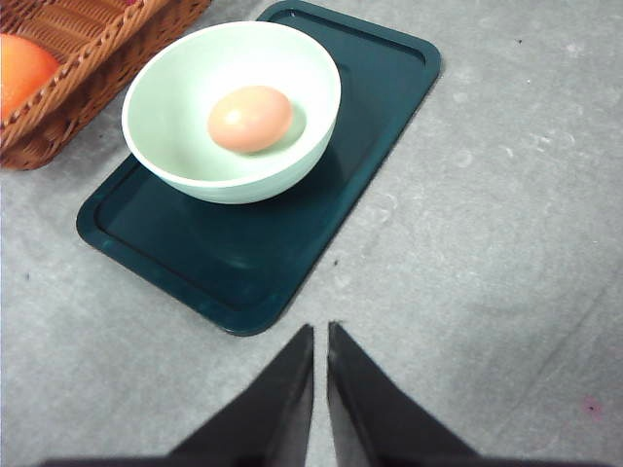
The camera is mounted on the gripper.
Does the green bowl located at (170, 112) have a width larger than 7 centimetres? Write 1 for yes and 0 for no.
1
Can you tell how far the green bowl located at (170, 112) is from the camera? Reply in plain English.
About 29.9 centimetres from the camera.
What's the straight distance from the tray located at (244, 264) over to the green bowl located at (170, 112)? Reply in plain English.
Straight line: 11.6 centimetres.
